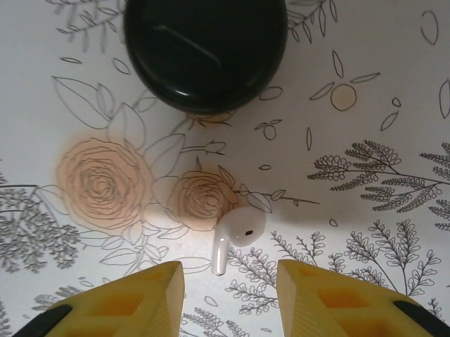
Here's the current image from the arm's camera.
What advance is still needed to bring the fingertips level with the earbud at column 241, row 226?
2.2cm from the fingertips.
